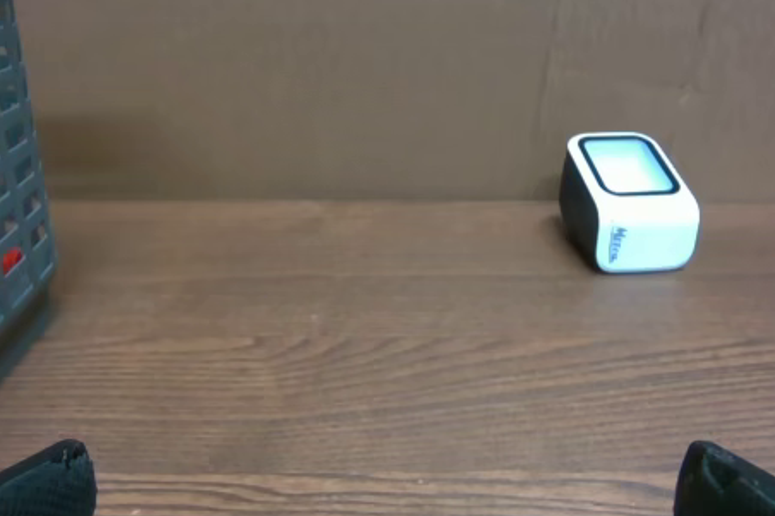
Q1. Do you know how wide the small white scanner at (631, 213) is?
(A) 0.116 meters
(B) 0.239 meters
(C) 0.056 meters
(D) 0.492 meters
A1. A

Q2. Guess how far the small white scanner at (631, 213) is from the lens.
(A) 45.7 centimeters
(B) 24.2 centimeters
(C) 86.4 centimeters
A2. A

